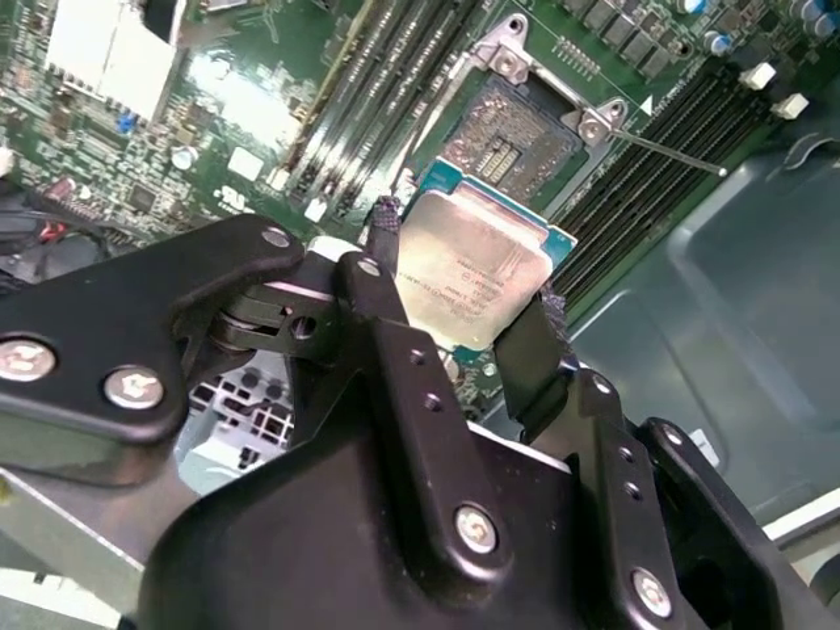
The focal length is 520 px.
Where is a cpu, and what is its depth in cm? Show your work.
Position in the image: (486, 256)
Edge pixels: (400, 224), (525, 302)
Size in the image = sqrt((525 - 400)**2 + (302 - 224)**2) = 147 px
Actual size ~ 4.2 cm
Depth = focal length * actual size / size in the image = 520 * 4.2 / 147 = 14.9 cm
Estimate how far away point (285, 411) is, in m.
0.328
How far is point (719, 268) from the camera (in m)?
0.219
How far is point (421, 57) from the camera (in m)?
0.212
